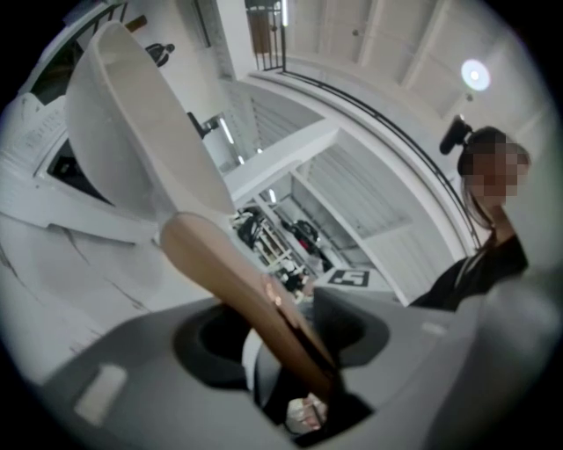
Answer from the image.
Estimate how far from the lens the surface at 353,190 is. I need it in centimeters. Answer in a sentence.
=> The estimated depth of the surface at 353,190 from the camera is 208 cm.
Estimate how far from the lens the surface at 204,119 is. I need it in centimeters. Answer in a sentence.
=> The estimated depth of the surface at 204,119 from the camera is 291 cm.
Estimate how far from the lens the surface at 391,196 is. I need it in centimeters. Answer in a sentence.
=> The estimated depth of the surface at 391,196 from the camera is 148 cm.
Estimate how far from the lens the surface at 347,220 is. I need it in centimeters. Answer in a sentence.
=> The estimated depth of the surface at 347,220 from the camera is 276 cm.
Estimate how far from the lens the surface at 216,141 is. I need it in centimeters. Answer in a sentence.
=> The estimated depth of the surface at 216,141 from the camera is 480 cm.
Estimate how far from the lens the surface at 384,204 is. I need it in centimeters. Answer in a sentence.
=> The estimated depth of the surface at 384,204 from the camera is 168 cm.
